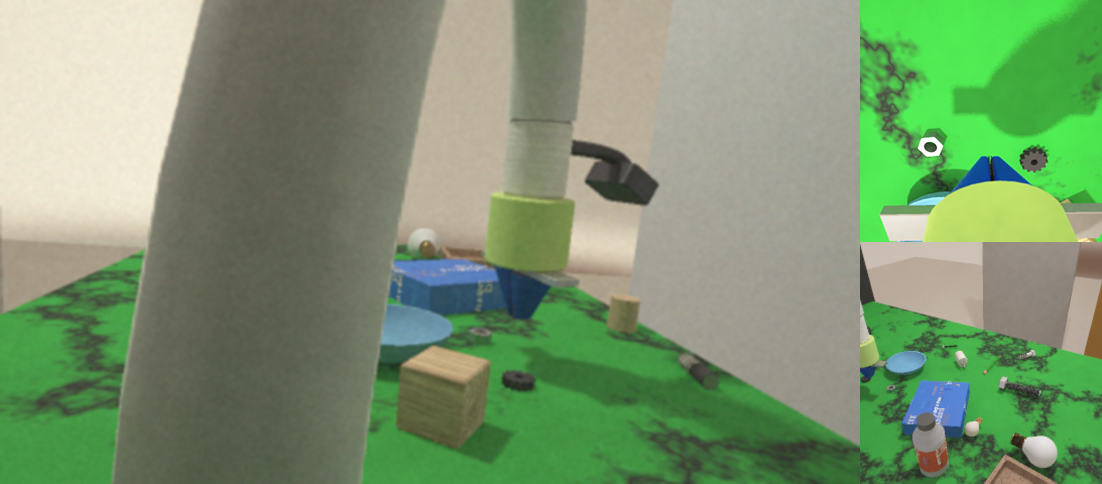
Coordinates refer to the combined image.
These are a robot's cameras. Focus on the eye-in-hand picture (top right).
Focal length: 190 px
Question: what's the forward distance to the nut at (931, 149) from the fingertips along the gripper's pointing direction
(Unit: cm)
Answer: Roughly 3.6 cm ahead of the tips.

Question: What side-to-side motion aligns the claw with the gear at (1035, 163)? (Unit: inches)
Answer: It comes to 1.8 in right.

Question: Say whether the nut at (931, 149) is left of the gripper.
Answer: Yes

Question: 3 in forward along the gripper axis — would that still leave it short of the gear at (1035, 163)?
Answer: No

